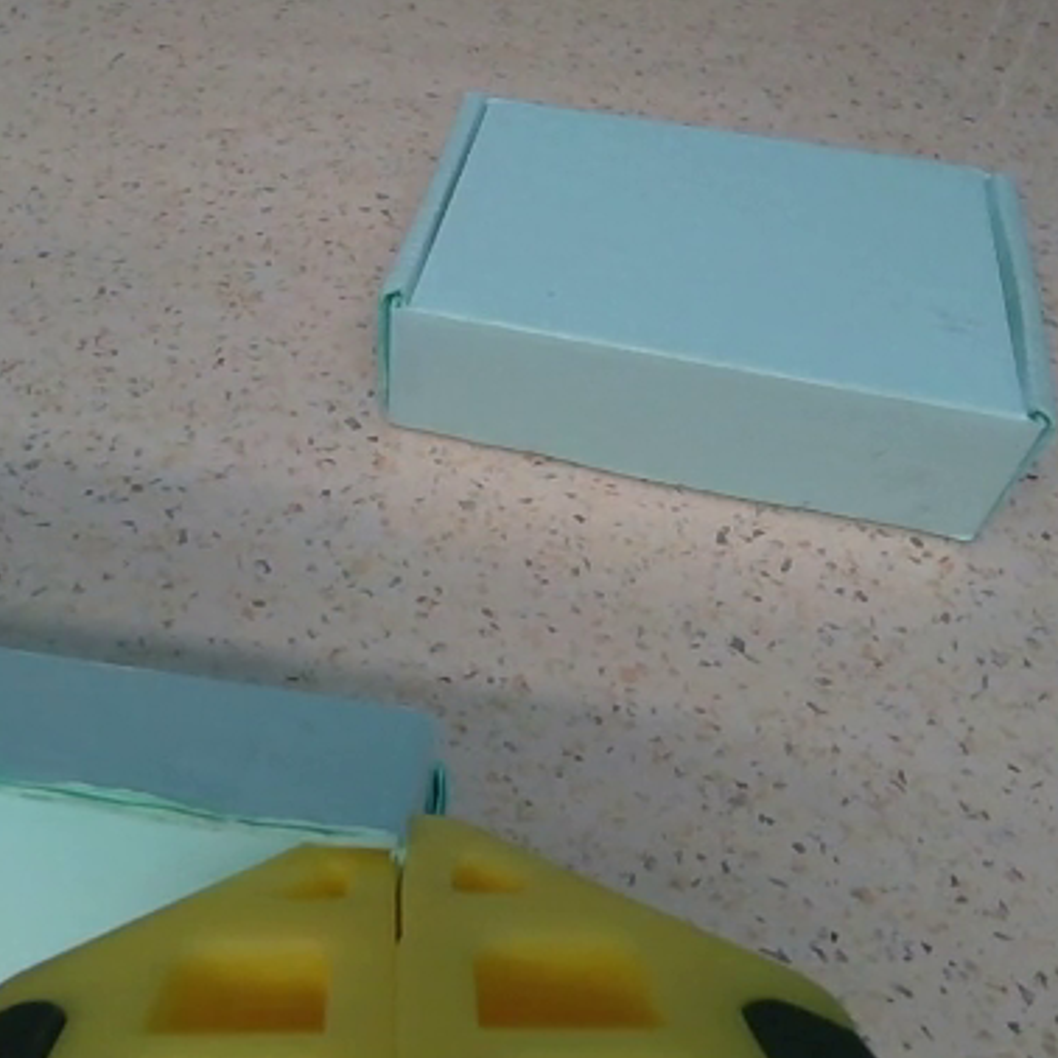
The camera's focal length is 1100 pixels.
The object referred to as the box at pixel (661, 300) is roughly 15 cm long.
The z-distance from the camera to the box at pixel (661, 300) is 26 cm.
